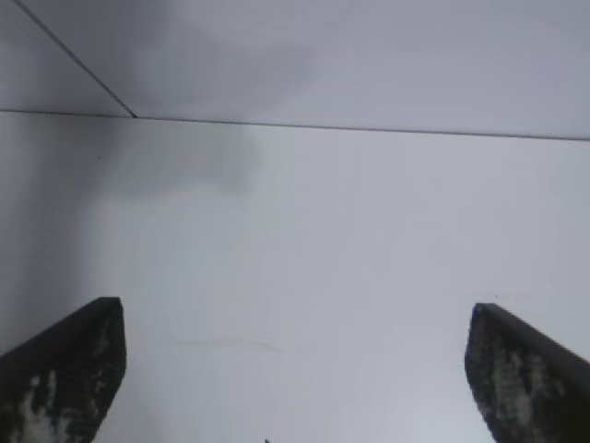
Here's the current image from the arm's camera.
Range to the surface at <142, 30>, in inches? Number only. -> 10.5
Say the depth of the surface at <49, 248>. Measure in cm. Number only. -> 37.3
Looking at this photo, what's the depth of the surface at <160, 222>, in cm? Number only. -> 37.7
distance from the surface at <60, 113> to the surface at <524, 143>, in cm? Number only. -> 38.3
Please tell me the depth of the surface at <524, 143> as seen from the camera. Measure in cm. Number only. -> 39.3
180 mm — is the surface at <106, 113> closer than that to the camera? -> No
